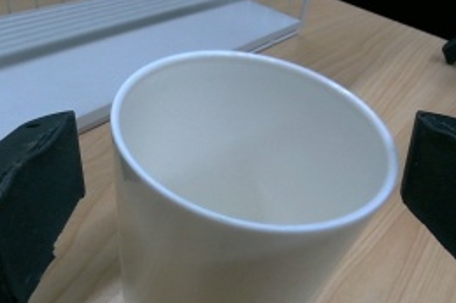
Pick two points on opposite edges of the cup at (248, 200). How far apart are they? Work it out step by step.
Real size ≈ 6.0 cm
Opposite edges: (118, 200), (384, 200)
Apparent size = 384 − 118 = 266 px
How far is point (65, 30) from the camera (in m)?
0.308
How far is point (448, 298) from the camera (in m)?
0.186
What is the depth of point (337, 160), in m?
0.118
